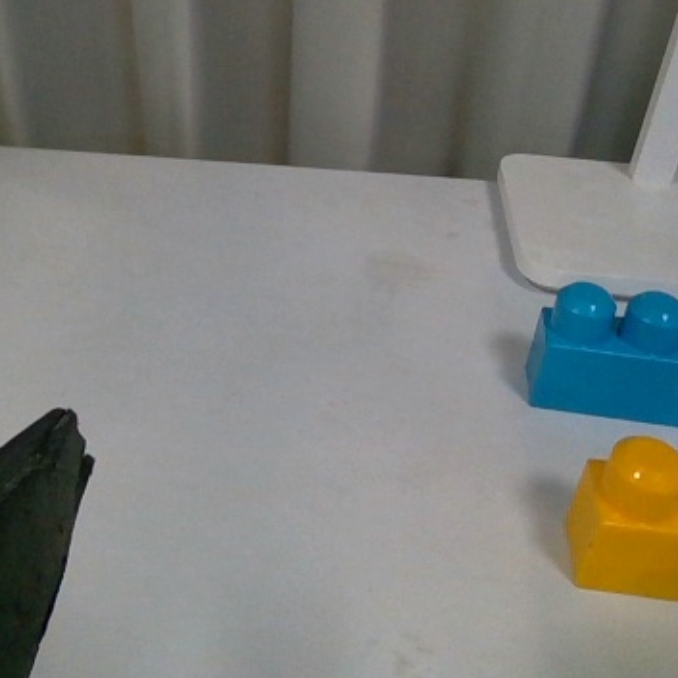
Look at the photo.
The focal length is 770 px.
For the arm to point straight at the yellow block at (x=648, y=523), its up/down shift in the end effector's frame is 13 cm down.
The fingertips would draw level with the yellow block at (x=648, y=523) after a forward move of 11 cm.
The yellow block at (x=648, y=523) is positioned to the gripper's right.
